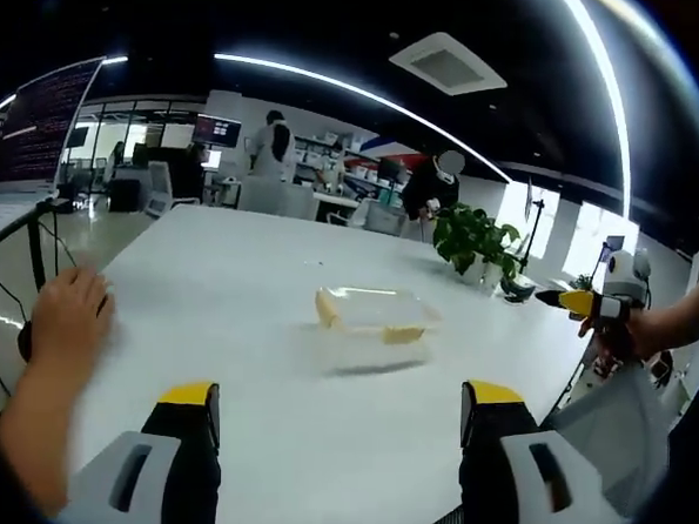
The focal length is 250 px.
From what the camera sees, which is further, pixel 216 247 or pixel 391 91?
pixel 391 91

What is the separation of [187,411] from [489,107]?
14.180 feet

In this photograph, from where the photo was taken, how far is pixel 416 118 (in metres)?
4.20

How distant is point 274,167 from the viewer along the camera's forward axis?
93.86 inches

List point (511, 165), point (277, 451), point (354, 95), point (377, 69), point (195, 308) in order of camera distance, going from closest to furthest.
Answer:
point (277, 451), point (195, 308), point (377, 69), point (354, 95), point (511, 165)

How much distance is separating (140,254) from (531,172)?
6560 millimetres

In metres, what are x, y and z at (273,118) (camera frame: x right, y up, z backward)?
(-0.844, 1.597, -2.338)

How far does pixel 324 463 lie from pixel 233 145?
11.708ft

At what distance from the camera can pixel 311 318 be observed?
1.292 feet

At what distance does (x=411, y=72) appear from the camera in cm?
244.7

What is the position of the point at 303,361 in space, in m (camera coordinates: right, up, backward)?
(-0.058, -0.125, -0.293)

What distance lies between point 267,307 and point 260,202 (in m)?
1.44

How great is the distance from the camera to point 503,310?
69.0cm

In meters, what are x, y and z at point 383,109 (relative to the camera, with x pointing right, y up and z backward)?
(0.715, 3.244, -4.568)

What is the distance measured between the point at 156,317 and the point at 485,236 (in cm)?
95.7

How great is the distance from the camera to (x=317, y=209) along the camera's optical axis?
11.108 ft

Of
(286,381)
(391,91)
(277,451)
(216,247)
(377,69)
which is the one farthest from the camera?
(391,91)

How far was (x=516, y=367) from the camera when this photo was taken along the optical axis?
1.256ft

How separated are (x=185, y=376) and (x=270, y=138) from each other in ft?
8.48

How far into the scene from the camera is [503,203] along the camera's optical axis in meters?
5.37

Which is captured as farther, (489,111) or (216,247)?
(489,111)

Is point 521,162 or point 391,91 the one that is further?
point 521,162

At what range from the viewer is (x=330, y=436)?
0.640ft
